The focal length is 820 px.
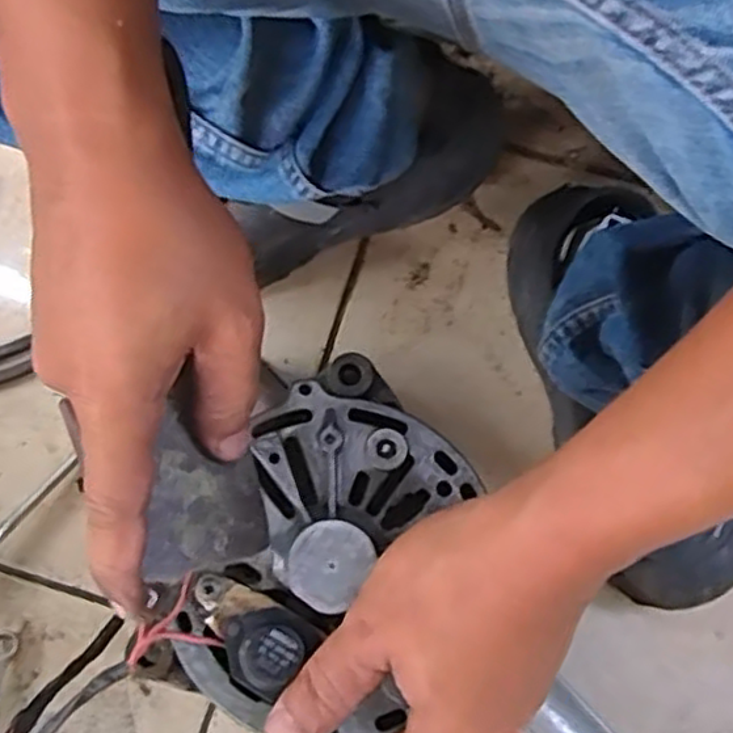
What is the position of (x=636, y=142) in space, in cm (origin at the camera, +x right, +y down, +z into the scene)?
(10.4, -8.6, 32.4)

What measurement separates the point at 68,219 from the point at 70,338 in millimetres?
36

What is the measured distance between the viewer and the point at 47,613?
54.2 centimetres

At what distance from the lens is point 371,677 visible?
11.10 inches

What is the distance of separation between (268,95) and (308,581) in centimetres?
25.2

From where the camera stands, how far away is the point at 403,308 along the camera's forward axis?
1.968 ft

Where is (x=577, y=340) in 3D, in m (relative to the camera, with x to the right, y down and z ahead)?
(0.121, -0.015, 0.478)

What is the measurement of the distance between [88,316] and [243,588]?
124mm

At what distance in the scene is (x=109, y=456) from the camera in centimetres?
25.9

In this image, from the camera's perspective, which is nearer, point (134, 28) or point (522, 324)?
point (134, 28)

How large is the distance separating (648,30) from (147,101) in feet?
0.538

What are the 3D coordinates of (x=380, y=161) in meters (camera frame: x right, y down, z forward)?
(0.008, -0.116, 0.475)

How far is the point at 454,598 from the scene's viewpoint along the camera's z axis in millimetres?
263

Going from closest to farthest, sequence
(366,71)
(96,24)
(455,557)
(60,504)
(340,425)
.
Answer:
(96,24), (455,557), (340,425), (366,71), (60,504)

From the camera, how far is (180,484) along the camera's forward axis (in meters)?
0.298

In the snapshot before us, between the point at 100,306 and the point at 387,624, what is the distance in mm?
140

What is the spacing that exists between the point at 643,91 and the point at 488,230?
329 millimetres

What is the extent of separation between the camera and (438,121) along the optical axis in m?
0.522

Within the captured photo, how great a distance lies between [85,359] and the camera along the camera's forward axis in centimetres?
25.2

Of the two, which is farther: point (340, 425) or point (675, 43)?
point (340, 425)

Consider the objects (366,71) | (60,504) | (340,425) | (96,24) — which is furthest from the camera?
(60,504)

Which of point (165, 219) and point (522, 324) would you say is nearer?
point (165, 219)

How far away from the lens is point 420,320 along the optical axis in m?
0.601
